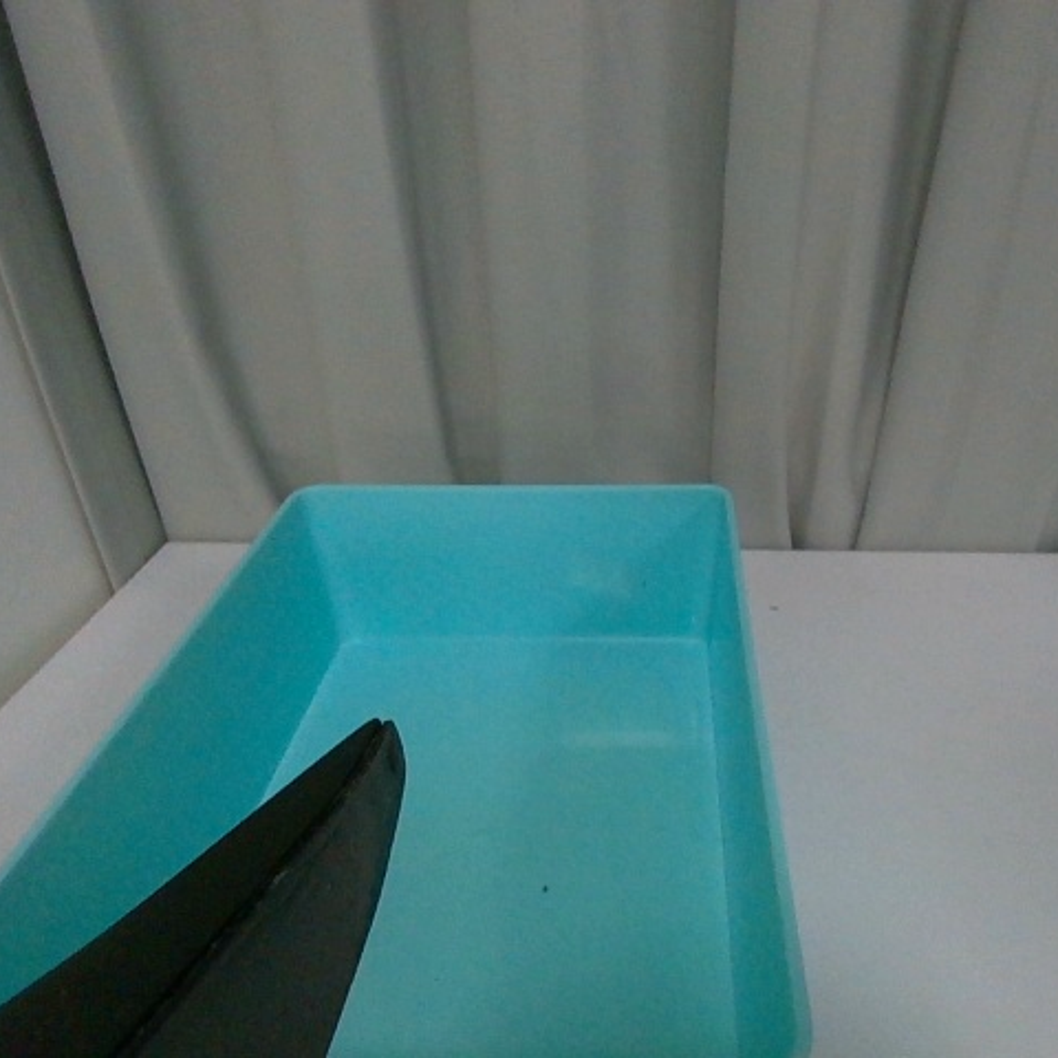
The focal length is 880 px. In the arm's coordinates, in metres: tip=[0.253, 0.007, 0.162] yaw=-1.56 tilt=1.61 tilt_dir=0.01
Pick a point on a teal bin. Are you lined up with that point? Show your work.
Teal bin: pixel (223, 662)
Going straight down, the gripper lands: below the image
Gap right in the image ≈ -0.202 m
Gap up in the image ≈ 0.246 m
Image right, in the arm's axes = (cos(yaw), sin(yaw)) = (cos(-1.56), sin(-1.56)) = (0.011, -1.000)
Image up, in the arm's axes = (-sin(yaw), cos(yaw)) = (1.000, 0.011)
Move = gap right × image right + gap up × image up = -0.202 × (0.011, -1.000) + 0.246 × (1.000, 0.011) = (0.244, 0.205) m
New position = tip + move = (0.253, 0.007) + (0.244, 0.205) = (0.497, 0.212) m
Distance to move = √(0.244² + 0.205²) = 0.319 m
Lined up (within 0.02 m)? 0.319 ≥ 0.02, so no
